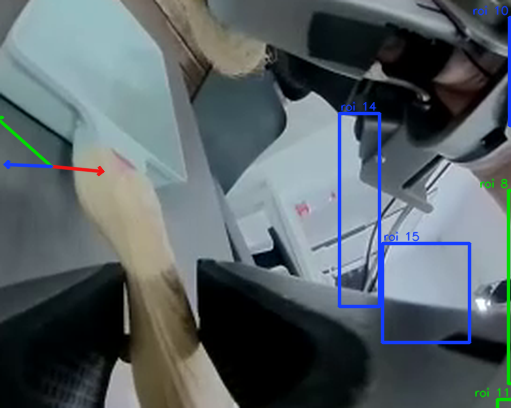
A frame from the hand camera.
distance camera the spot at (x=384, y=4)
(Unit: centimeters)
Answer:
9.1 cm
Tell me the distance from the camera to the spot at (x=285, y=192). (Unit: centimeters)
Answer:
143.4 cm
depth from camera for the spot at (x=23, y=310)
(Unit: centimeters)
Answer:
4.8 cm
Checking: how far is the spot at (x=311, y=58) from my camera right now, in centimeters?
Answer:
11.0 cm
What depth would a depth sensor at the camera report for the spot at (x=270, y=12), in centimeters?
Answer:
9.8 cm
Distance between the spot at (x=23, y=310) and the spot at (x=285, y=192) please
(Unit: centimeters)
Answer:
140.2 cm
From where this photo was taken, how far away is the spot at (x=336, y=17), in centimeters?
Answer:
9.4 cm
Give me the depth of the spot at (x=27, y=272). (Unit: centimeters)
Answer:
9.5 cm
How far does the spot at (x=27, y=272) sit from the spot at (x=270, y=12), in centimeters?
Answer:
14.8 cm
